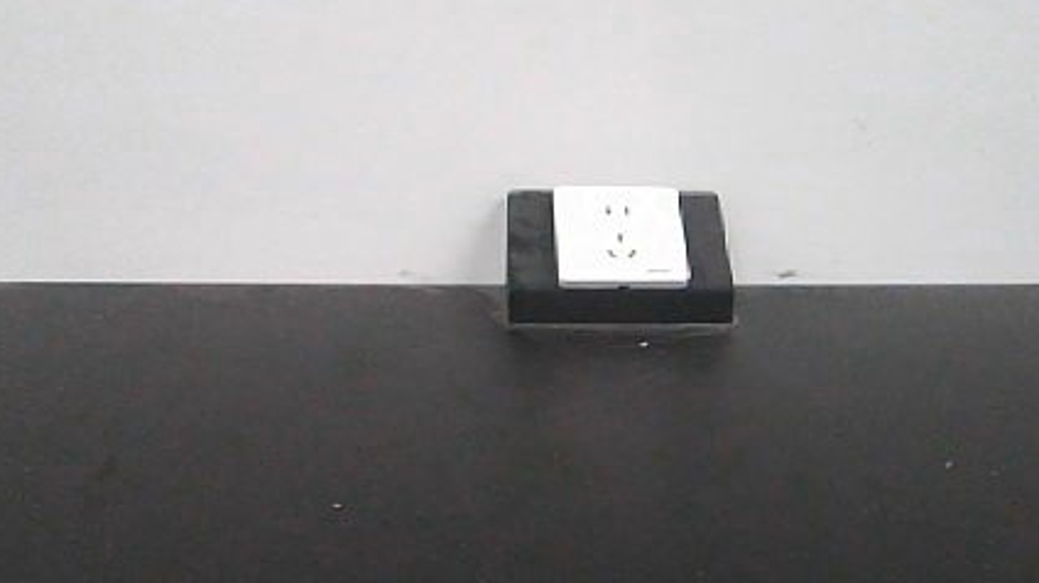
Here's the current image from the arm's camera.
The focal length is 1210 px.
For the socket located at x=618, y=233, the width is 85mm.
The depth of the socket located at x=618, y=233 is 782mm.
